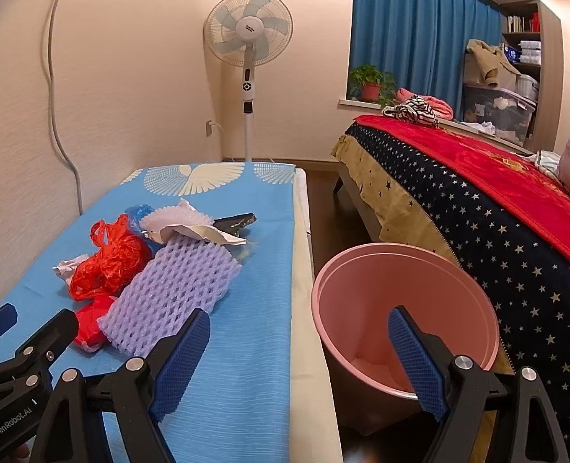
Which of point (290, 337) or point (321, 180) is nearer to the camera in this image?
point (290, 337)

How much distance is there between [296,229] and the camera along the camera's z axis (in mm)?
391

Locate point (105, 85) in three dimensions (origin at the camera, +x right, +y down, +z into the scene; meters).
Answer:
(-0.435, -0.357, 0.432)

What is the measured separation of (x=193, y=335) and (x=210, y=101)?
145.2cm

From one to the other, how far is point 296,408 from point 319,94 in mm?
1629

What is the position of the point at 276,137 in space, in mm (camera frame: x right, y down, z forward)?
(-56, -602, 1580)

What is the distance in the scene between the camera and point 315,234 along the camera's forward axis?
3.546 ft

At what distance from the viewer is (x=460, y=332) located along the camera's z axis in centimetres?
29.2

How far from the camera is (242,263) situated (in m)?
0.32

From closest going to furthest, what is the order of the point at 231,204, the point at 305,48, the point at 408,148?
the point at 231,204, the point at 408,148, the point at 305,48

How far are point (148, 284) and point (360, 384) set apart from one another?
0.22 meters

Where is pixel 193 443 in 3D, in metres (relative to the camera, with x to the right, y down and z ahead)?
(-0.070, 0.152, 0.132)

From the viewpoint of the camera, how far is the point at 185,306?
0.22 m

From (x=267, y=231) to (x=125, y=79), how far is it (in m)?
0.59

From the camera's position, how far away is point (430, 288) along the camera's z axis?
0.36 m

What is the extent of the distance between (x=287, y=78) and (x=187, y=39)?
0.72 meters

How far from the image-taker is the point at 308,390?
6.96 inches

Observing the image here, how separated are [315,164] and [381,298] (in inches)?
54.91

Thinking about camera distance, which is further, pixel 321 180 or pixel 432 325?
pixel 321 180

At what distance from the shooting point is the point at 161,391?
0.206 ft

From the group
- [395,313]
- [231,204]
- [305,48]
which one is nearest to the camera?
[395,313]

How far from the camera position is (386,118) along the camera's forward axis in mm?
920

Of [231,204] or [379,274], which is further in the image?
[231,204]
